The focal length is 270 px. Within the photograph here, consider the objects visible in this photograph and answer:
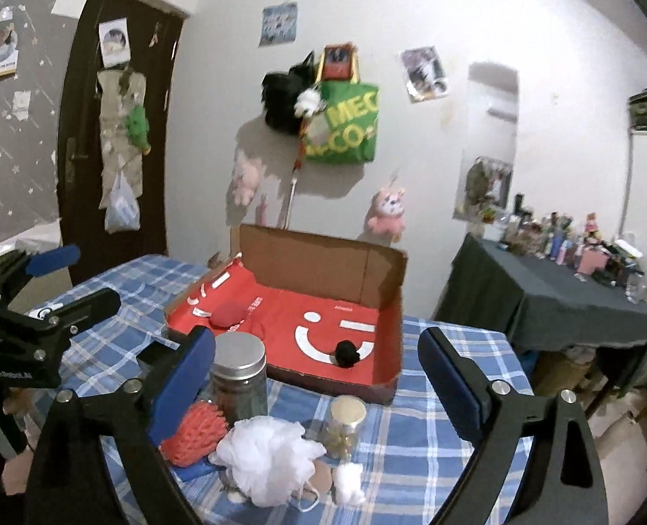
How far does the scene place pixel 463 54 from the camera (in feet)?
3.062

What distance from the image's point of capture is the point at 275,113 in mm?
1102

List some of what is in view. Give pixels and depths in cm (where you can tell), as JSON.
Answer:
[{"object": "white mesh puff", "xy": [269, 460]}, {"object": "pale lid", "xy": [347, 410], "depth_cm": 24.0}, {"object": "red knobbly ball", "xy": [194, 432], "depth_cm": 20.2}, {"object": "small white fluffy ball", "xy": [349, 482], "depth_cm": 20.7}, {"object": "metal lid", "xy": [240, 350], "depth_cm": 23.7}, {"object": "black pom-pom", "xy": [347, 354], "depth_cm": 38.8}]

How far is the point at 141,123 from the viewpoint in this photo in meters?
1.088

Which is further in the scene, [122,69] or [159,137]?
[159,137]

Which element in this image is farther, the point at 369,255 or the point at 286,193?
the point at 286,193

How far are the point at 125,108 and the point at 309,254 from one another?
1.388 metres

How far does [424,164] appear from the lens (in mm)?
1202

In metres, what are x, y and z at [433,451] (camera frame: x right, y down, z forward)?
(0.136, 0.232, 0.255)

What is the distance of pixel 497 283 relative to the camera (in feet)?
2.703

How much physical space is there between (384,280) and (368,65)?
114.5 centimetres

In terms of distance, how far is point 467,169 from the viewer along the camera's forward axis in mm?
1155

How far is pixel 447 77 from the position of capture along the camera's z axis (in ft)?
3.313

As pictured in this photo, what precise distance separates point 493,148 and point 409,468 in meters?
1.387

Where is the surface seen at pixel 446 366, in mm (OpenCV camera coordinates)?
(43, 37, 85)

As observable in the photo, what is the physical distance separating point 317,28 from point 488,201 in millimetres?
1273

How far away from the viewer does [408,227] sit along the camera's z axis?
4.354 feet
